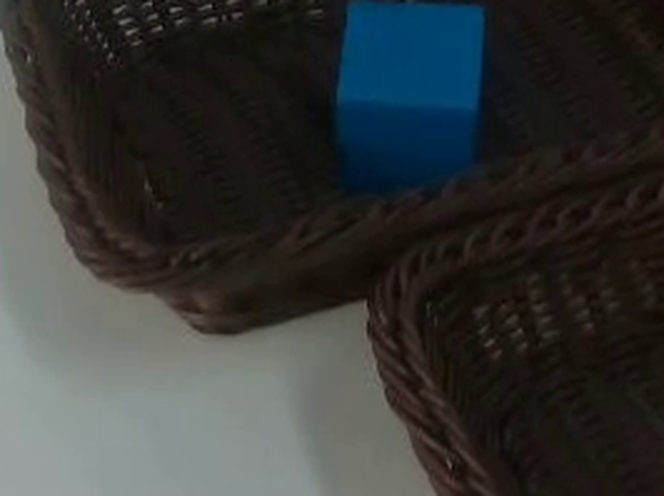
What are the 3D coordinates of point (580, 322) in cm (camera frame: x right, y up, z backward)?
(8.3, -2.5, -51.8)

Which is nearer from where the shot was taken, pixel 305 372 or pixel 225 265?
pixel 225 265

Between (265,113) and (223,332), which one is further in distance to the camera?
(265,113)

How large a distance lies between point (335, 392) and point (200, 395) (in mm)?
47

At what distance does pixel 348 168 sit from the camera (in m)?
0.56

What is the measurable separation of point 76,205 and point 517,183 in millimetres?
144

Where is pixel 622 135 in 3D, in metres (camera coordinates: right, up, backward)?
(0.095, 0.037, -0.512)

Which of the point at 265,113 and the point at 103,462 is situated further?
the point at 265,113

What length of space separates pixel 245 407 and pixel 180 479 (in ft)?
0.12

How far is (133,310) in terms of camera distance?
1.822 ft

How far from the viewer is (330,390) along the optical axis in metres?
0.53

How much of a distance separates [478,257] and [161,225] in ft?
0.42

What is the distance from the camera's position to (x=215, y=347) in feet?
1.78

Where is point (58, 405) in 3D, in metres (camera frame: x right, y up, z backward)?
(-0.095, -0.055, -0.529)

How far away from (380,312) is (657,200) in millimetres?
100

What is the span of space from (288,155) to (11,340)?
12.6 centimetres

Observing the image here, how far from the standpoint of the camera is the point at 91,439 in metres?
0.52

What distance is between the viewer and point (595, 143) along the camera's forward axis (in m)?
0.51

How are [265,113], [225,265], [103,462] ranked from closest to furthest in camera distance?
[225,265]
[103,462]
[265,113]

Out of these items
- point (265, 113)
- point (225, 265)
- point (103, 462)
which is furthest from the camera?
point (265, 113)

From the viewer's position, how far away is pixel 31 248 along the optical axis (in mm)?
576

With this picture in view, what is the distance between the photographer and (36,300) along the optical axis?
559mm

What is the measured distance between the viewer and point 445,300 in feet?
1.61
